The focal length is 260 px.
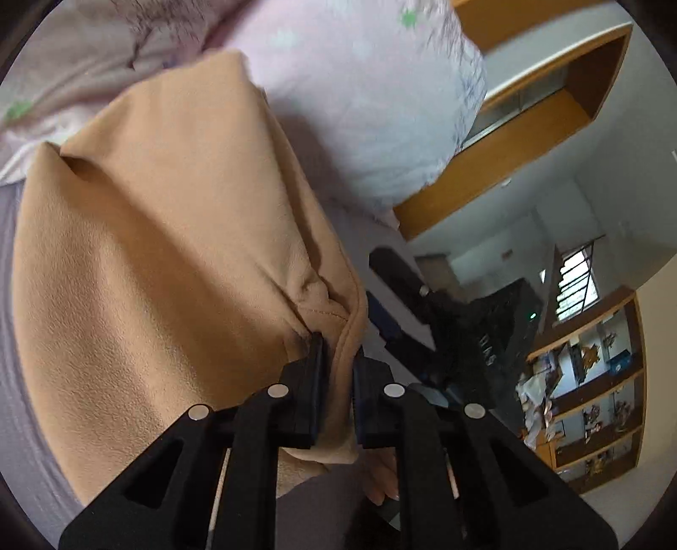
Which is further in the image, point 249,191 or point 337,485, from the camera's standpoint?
point 337,485

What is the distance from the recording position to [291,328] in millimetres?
125

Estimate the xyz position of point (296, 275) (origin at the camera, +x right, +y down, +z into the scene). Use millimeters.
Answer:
(-19, 0, 122)

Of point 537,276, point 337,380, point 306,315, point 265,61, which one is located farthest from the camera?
point 537,276

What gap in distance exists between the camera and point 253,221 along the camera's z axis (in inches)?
4.65

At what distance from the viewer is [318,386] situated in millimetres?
85

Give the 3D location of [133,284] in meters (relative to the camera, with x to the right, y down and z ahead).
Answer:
(-0.099, 0.005, 0.099)

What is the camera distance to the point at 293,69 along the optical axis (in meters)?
0.17

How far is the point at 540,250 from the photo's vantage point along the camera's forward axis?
3.38 meters

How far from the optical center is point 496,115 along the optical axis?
1186mm

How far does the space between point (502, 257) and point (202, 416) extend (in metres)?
4.74

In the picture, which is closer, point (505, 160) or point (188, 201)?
point (188, 201)

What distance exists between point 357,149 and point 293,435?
0.28 m

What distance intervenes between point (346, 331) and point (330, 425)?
0.133 feet

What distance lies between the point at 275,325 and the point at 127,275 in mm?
81

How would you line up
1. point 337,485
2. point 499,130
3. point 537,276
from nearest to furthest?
point 337,485
point 499,130
point 537,276

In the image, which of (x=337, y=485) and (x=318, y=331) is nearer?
(x=318, y=331)

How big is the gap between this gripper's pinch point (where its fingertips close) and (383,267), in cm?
5.6

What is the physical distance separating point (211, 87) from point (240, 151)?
60 millimetres

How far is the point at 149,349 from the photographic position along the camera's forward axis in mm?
92

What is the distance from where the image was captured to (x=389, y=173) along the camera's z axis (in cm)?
34.1

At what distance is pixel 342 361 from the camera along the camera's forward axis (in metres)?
0.10

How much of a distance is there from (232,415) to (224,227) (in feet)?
0.29

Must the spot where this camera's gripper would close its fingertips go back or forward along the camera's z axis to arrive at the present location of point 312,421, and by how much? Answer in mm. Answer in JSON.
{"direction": "back", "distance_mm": 63}

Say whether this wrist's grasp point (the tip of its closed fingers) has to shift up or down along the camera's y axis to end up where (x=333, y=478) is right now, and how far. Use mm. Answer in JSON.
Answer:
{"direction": "down", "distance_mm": 149}

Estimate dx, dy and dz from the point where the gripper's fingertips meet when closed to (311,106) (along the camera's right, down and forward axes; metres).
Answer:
(-0.023, -0.186, 0.070)

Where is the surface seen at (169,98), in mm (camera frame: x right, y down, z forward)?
(-108, -114, 114)
